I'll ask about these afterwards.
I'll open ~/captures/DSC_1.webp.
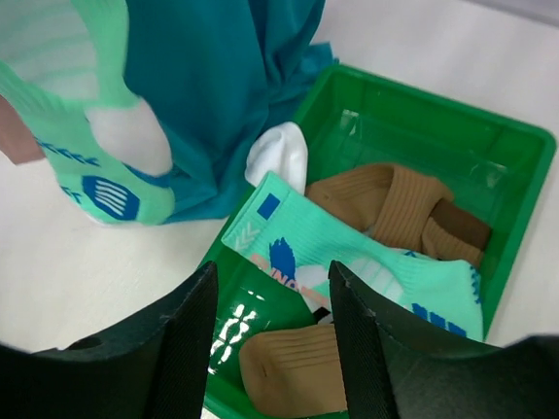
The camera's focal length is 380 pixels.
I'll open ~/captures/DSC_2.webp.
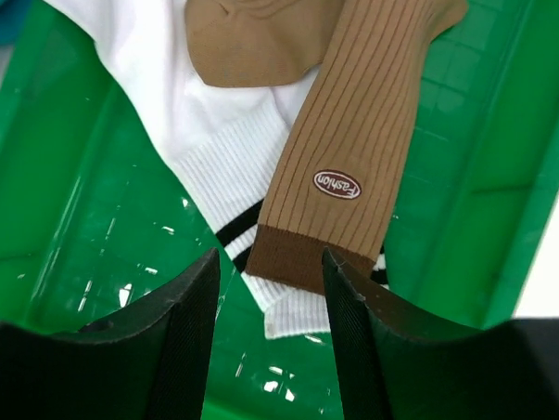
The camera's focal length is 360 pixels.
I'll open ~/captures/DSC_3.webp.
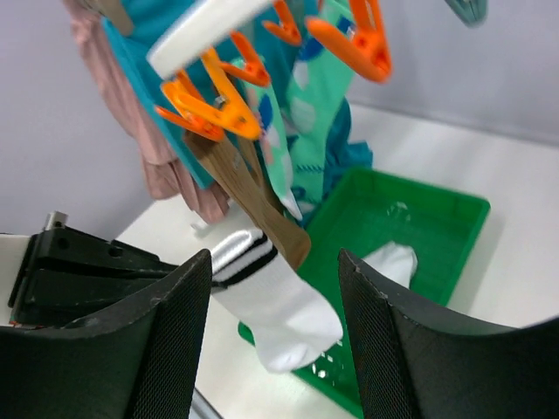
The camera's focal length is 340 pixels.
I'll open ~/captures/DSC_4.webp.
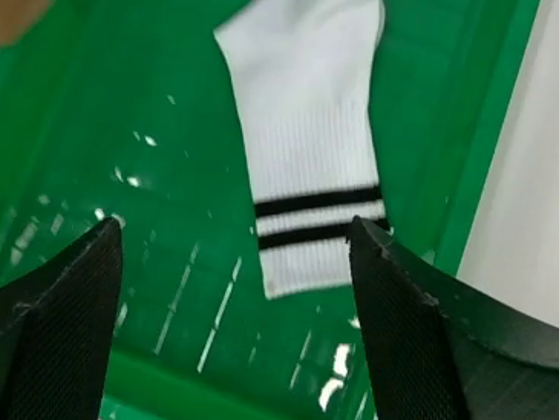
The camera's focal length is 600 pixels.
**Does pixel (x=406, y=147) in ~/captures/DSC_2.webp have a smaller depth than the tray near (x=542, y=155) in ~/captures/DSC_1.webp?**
Yes.

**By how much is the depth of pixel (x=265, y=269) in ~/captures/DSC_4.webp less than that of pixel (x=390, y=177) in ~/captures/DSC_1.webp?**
0.068 m.

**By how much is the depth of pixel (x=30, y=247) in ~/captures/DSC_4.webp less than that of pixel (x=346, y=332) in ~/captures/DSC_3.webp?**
0.181 m.

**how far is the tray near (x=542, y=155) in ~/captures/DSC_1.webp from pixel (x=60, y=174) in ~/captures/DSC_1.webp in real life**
0.408 m.

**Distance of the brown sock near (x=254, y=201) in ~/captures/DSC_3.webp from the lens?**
0.405 m.

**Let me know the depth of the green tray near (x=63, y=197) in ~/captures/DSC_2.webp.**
0.207 m.

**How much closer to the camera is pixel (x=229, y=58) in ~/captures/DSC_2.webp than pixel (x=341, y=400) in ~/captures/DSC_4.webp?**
0.130 m.

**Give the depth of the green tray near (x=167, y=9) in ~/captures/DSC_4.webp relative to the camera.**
0.350 m.

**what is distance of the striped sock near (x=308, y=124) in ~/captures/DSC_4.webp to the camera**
0.336 m.

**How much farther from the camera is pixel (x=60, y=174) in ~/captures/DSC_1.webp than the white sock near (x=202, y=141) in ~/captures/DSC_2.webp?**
0.050 m.

